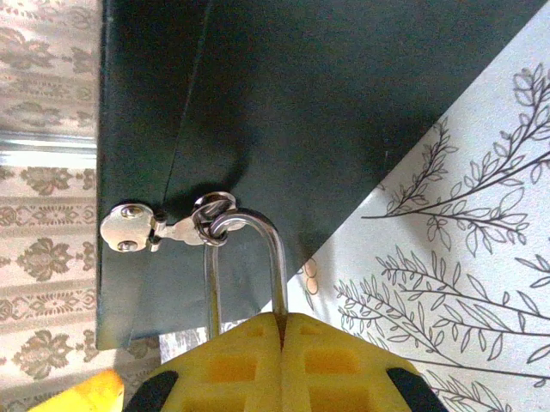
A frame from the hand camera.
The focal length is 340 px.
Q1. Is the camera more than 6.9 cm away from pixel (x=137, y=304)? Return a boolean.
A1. True

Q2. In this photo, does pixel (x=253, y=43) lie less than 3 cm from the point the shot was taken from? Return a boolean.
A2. False

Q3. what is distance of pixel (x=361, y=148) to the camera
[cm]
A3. About 9.5 cm.

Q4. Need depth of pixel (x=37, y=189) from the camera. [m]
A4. About 0.548 m.

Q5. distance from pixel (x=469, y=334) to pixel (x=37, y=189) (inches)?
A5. About 25.4 in.

